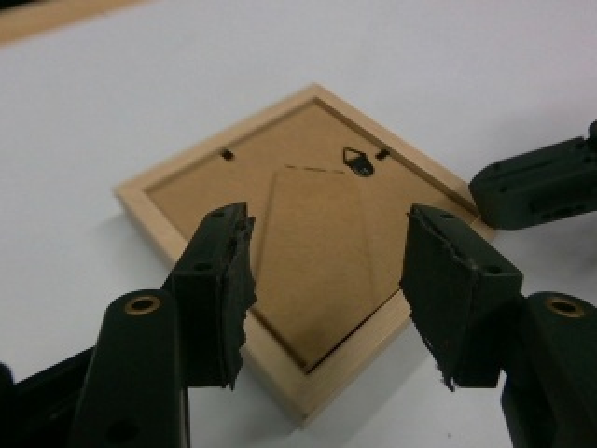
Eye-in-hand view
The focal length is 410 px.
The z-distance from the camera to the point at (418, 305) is 3.8 inches.
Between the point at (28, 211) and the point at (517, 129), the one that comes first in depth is the point at (28, 211).
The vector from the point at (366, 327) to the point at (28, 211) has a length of 6.8 inches.
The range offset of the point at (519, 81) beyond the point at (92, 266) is 4.1 inches.
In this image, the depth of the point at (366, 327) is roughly 5.4 inches.
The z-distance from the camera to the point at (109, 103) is 9.8 inches.
